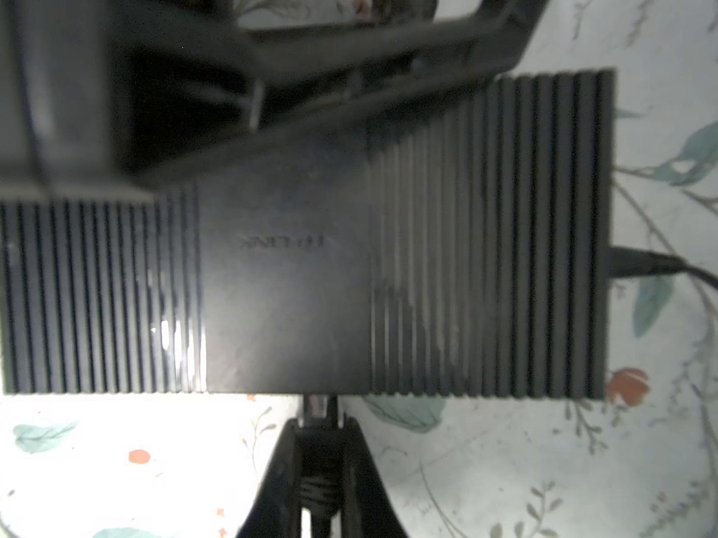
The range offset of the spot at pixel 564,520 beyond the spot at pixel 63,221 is 3.8 cm.
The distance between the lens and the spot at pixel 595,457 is 10.3 cm.
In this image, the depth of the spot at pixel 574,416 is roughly 10.2 cm.
